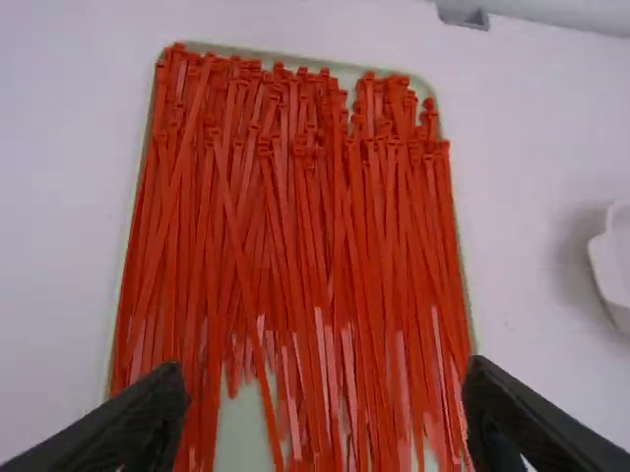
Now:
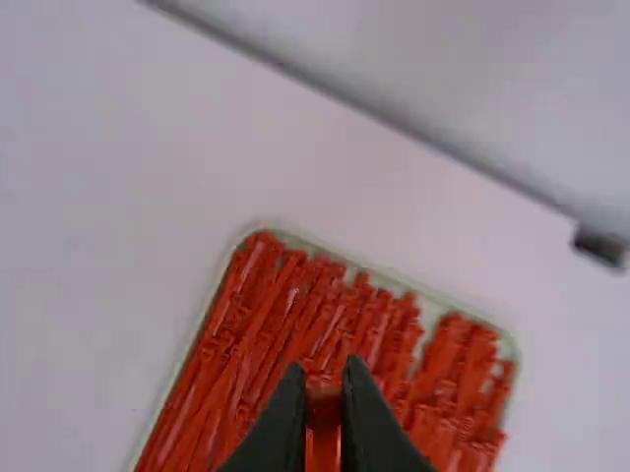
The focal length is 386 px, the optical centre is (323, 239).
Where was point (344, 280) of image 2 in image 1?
[262, 69]
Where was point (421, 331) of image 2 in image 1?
[345, 92]
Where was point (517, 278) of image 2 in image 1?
[408, 47]
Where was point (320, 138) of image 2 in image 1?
out of view
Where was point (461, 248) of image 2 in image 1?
[352, 35]
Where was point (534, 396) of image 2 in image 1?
[462, 124]
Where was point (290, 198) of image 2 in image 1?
[193, 26]
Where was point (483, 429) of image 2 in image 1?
[427, 143]
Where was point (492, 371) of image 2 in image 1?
[418, 109]
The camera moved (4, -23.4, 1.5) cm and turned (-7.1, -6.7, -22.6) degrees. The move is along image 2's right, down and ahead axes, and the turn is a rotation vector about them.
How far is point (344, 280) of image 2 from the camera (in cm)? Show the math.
Same point in image 1: (262, 69)
Lens distortion: small
Without the rotation = (262, 69) rotated by (7.1, 6.7, 22.6) degrees = (388, 7)
Disparity in y = 7 − 280 = -273 px
Pixels from centre = 7 − 239 = -232 px
Depth = (focal length × move down − pixels from centre × move ahead) / disparity = (386 × (-23.4) − (-232) × 1.5) / (-273) = (-9032.4 − (-348)) / (-273) = -8684.4 / (-273) = 31.8 cm
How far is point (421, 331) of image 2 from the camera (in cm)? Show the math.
Same point in image 1: (345, 92)
Lens distortion: small
Without the rotation = (345, 92) rotated by (7.1, 6.7, 22.6) degrees = (462, 62)
Disparity in y = 62 − 331 = -269 px
Pixels from centre = 62 − 239 = -177 px
Depth = (focal length × move down − pixels from centre × move ahead) / disparity = (386 × (-23.4) − (-177) × 1.5) / (-269) = (-9032.4 − (-265.5)) / (-269) = -8766.9 / (-269) = 32.6 cm
